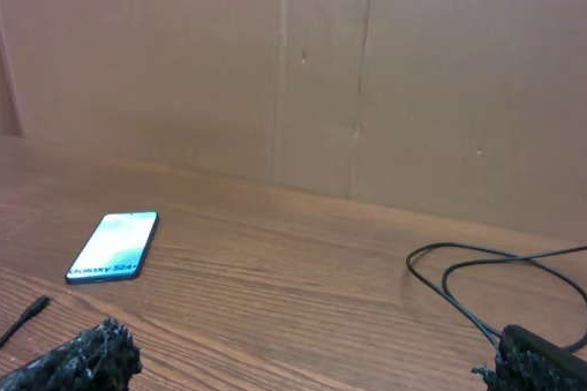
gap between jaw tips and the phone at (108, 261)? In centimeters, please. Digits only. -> 41.8
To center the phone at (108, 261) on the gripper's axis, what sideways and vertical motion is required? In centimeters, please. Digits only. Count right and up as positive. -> -24.5, -16.8
